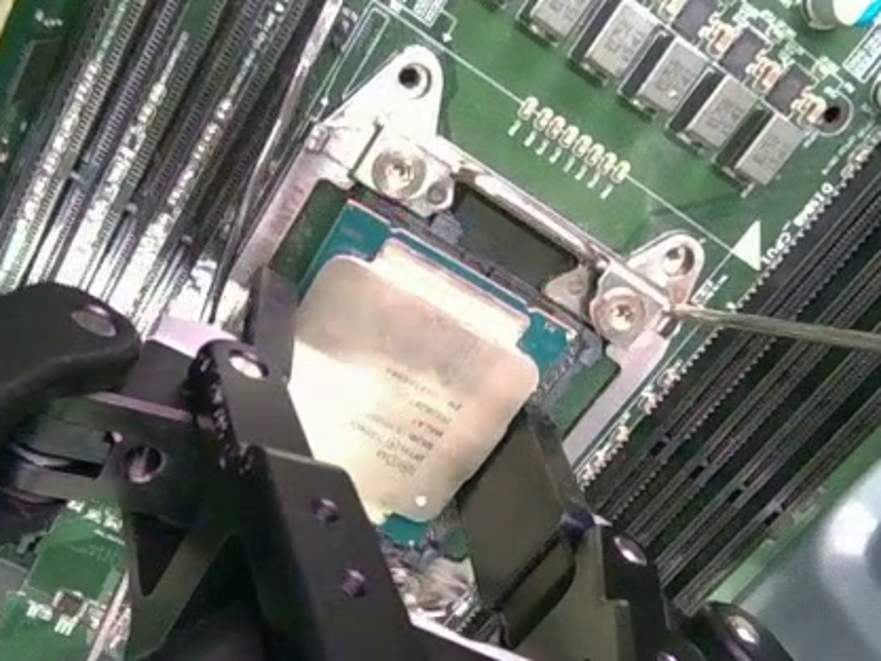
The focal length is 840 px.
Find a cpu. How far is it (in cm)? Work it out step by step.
Location: (408, 391)
Opposite edges: (298, 311), (498, 442)
Apparent span = sqrt((498 - 298)^2 + (442 - 311)^2) = 239 px
Physical span: about 4.3 cm
Distance from the camera = focal length * physical span / apparent span = 840 * 4.3 / 239 = 15.1 cm
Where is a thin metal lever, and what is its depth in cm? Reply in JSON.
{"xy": [850, 336], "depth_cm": 11.4}
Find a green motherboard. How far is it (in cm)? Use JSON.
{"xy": [630, 115], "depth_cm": 13.9}
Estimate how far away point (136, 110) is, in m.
0.14
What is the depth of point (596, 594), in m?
0.11
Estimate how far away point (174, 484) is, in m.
0.11
